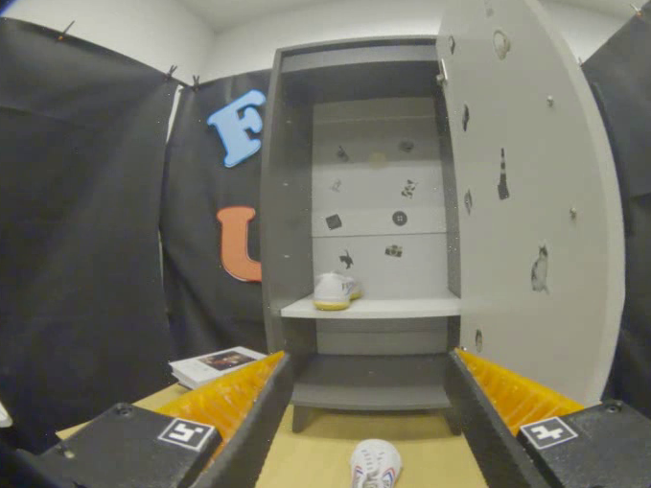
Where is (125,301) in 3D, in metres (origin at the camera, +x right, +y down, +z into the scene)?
(-0.741, 0.236, 0.965)

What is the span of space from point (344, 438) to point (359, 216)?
610 millimetres

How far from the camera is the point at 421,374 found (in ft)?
2.066

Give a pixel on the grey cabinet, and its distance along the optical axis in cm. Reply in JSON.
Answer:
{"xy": [287, 202], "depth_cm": 65.5}

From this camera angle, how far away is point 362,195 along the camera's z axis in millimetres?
797

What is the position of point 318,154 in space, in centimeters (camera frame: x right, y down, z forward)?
(-2.3, -28.0, 83.2)

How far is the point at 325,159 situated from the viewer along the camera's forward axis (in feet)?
2.713

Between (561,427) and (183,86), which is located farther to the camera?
(183,86)

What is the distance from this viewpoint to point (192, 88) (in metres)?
1.220

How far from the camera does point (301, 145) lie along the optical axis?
74.4 centimetres

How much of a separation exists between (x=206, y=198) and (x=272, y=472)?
1.045m

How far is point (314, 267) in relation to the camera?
81.3 cm

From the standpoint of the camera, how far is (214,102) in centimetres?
119.8

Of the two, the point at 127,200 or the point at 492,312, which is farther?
the point at 127,200

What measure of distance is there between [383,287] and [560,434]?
72.0 cm

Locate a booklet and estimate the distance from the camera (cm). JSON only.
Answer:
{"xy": [215, 362], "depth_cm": 75.5}

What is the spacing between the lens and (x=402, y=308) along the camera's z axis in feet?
1.822

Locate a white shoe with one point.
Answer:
(374, 479)

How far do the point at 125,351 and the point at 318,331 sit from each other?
763 millimetres

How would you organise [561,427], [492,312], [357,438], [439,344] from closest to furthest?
[561,427] → [492,312] → [357,438] → [439,344]
